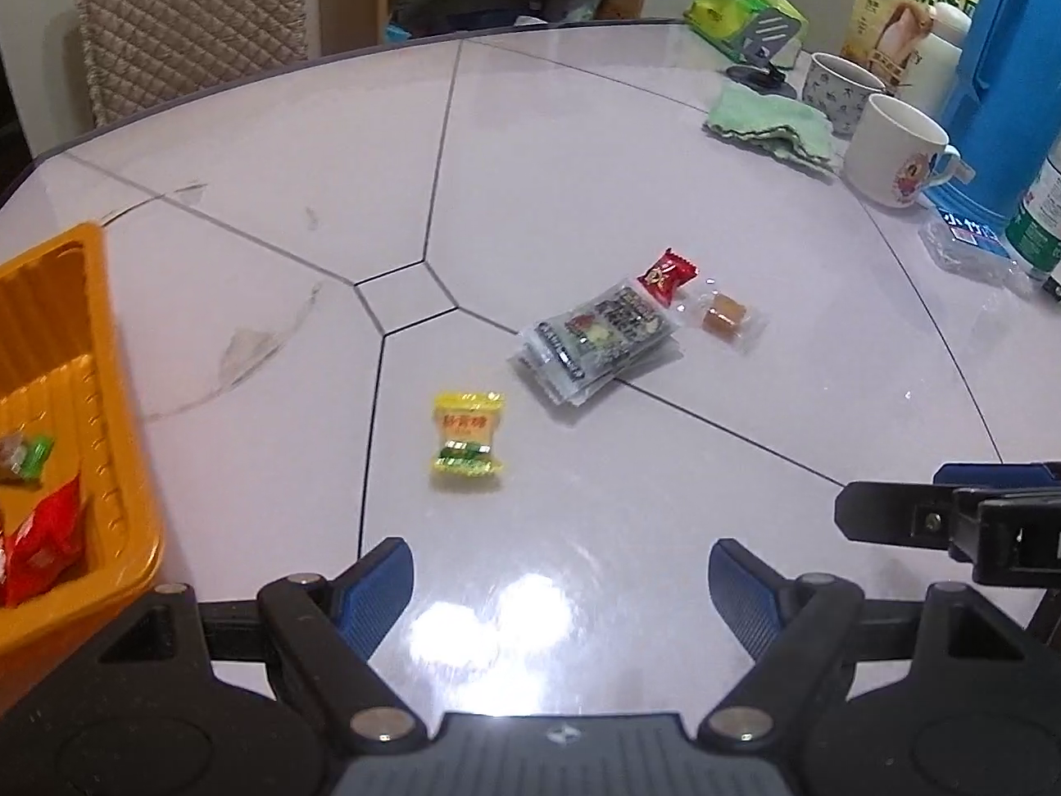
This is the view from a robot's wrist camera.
After the wrist spins the camera half a turn around its viewing axis, where would the yellow candy at (466, 439) be relative to the red candy at (667, 275): left or right? -> Right
If the photo were cut along a vertical line running between the yellow candy at (466, 439) and the red candy at (667, 275), which piece would hold the yellow candy at (466, 439), the right or left one? -> Left
